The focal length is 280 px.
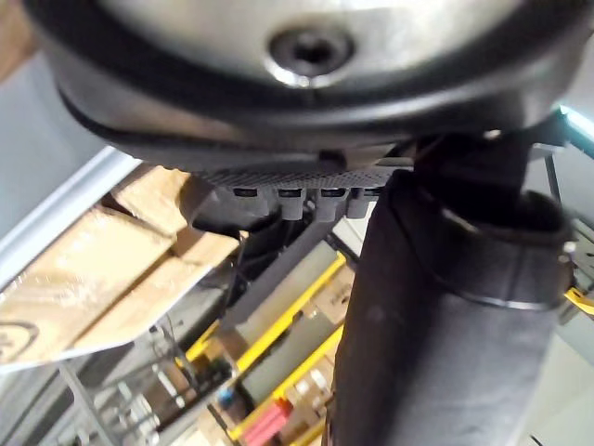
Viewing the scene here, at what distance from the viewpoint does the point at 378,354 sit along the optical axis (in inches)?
2.39

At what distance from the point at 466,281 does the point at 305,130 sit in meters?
0.038

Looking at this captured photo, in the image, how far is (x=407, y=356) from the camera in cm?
5.5

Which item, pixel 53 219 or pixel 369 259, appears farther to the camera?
pixel 53 219

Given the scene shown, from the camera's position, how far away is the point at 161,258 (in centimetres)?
50.4

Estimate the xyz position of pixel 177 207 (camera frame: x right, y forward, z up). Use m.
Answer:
(-0.204, 0.429, 0.047)

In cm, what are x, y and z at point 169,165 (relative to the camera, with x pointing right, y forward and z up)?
(-3.5, 6.9, 1.8)

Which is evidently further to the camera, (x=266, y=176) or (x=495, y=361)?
(x=266, y=176)

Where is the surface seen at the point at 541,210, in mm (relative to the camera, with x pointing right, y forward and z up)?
(43, 52, 5)

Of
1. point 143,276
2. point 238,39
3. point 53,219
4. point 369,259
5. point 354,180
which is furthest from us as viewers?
point 143,276

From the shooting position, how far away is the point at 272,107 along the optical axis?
47 millimetres

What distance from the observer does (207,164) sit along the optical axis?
6.5cm

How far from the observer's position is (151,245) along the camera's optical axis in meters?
0.453

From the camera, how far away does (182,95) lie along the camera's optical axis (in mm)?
45

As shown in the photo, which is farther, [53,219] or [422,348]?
[53,219]

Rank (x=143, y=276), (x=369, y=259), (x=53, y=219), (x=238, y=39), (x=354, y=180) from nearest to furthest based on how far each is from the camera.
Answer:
(x=238, y=39) < (x=369, y=259) < (x=354, y=180) < (x=53, y=219) < (x=143, y=276)

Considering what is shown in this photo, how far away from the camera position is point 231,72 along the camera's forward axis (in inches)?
1.74

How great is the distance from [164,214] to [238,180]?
0.388 metres

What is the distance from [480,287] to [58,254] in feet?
1.461

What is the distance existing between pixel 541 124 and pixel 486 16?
25mm

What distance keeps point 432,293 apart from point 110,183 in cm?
37.4

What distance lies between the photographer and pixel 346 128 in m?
0.049

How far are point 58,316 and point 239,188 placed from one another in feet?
1.641
